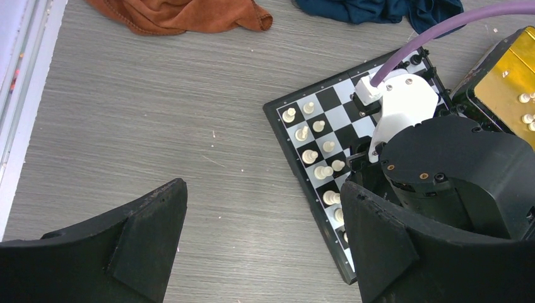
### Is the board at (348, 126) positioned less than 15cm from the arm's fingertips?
no

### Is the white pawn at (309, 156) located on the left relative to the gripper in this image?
no

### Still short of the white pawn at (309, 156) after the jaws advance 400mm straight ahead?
no

